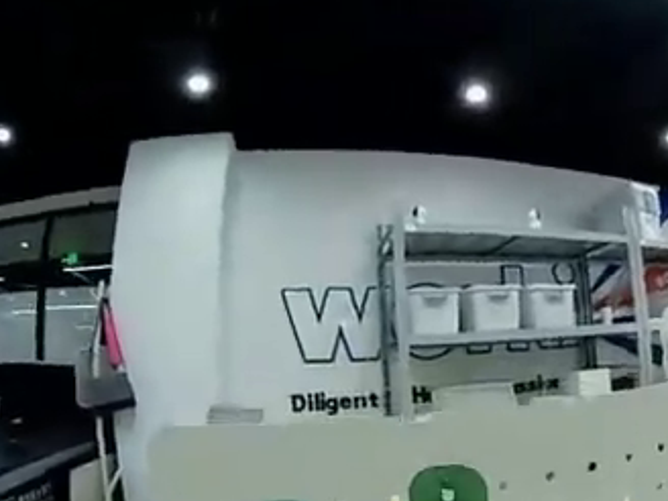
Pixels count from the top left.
Input: Compare the point at (339, 359) with the point at (495, 453): which one is closer to the camera?
Output: the point at (495, 453)
Input: Camera-wise, the point at (591, 449) or the point at (351, 400), which is closer?
Output: the point at (591, 449)
Input: does the camera sit more than 4 ft from the point at (208, 259)
Reply YES or NO.
Output: YES
Input: How far back from the lens is the point at (579, 302)? [feet] No need to be exact.
Output: about 9 ft
Input: How far off is the point at (487, 335) from whoever took this picture? [feet] No need to be exact.
Output: about 7 ft
